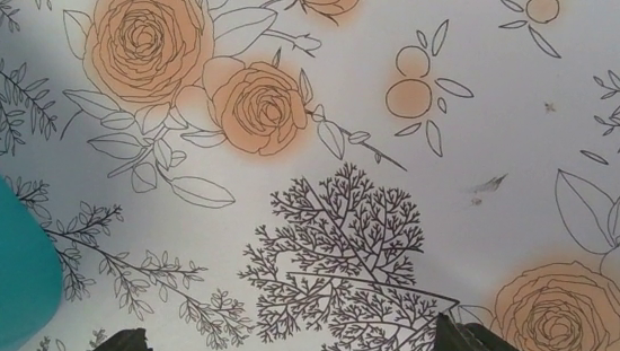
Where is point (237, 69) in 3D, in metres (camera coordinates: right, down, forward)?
(-0.022, -0.031, 0.143)

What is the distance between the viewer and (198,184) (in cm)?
14.6

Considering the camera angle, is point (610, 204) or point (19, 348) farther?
point (19, 348)

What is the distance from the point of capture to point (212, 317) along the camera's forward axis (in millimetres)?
147

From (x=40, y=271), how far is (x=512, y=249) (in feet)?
0.456

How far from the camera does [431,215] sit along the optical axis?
139mm

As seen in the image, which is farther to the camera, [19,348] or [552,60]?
[19,348]

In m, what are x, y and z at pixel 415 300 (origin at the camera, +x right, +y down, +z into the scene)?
(0.030, 0.036, 0.141)

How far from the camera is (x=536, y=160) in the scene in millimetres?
135

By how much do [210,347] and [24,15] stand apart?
0.391ft

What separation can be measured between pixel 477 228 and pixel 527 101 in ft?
0.123

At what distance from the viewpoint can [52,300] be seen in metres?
0.148

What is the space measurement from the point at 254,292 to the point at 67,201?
66 mm

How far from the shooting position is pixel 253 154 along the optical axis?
0.144 meters

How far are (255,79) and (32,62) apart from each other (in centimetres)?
7.2

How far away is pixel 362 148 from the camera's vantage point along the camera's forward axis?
140 mm

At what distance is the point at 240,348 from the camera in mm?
147

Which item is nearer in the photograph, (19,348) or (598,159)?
(598,159)

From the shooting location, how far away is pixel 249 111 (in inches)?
5.63

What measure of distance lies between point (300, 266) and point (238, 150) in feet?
0.128

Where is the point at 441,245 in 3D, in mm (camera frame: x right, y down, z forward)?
(37, 20, 139)
